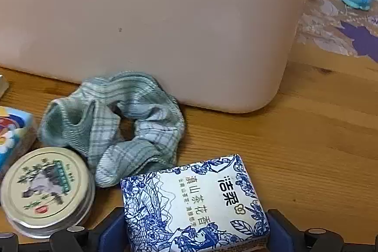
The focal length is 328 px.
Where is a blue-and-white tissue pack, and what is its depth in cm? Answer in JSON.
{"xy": [194, 211], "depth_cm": 13.3}
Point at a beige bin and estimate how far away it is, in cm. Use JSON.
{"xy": [135, 8], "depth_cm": 16.4}
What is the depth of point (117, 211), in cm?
13.1
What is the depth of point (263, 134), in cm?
21.8
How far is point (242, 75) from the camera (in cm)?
18.8
